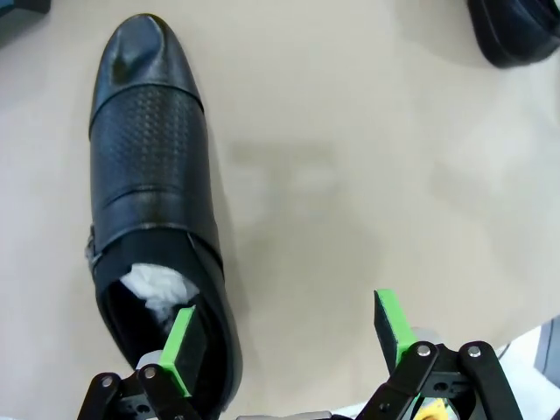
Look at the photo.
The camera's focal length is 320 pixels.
**Can you tell how much farther the camera is from the point at (61, 35) than from the point at (383, 298)? In metres, please. Roughly is fine.**
0.07 m.

**Can you tell how far the point at (225, 86) is from the camera? In metres, please. Roughly is fine.**
Estimated at 0.22 m.

**Now determine: the point at (41, 66) or the point at (144, 113), which is farther from the camera?**
The point at (41, 66) is the farther one.

